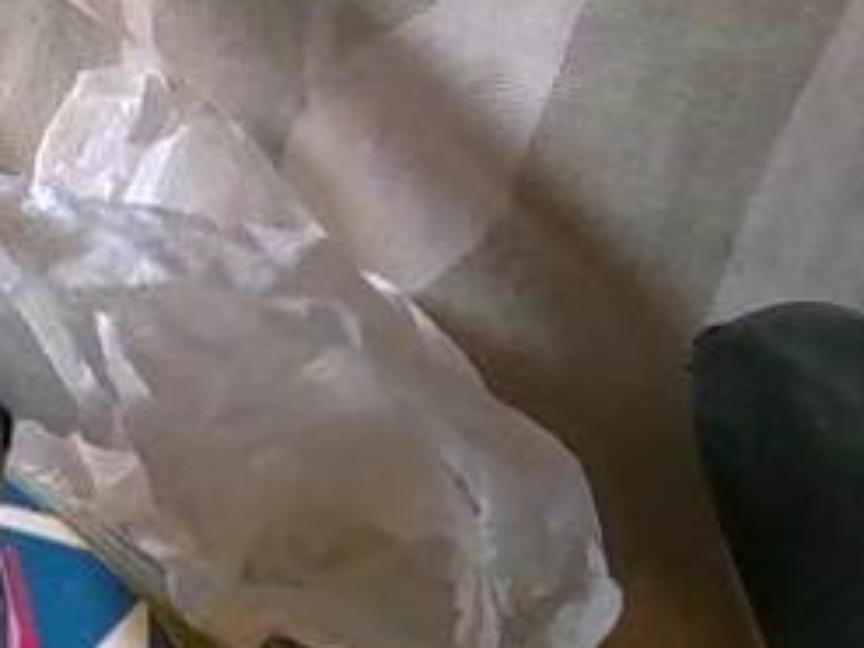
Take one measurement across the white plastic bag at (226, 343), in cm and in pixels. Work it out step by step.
Real size ~ 3.0 cm
Endpoints: (68, 507), (326, 240)
Size in pixels = sqrt((326 - 68)**2 + (507 - 240)**2) = 371 px
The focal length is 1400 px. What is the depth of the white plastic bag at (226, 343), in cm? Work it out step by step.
Depth = focal length * real size / size in pixels = 1400 * 3.0 / 371 = 11.3 cm
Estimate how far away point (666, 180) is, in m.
0.108
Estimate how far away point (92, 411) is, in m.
0.114
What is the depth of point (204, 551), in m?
0.110
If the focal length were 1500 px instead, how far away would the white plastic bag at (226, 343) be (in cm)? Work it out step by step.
Depth = focal length * real size / size in pixels = 1500 * 3.0 / 371 = 12.1 cm
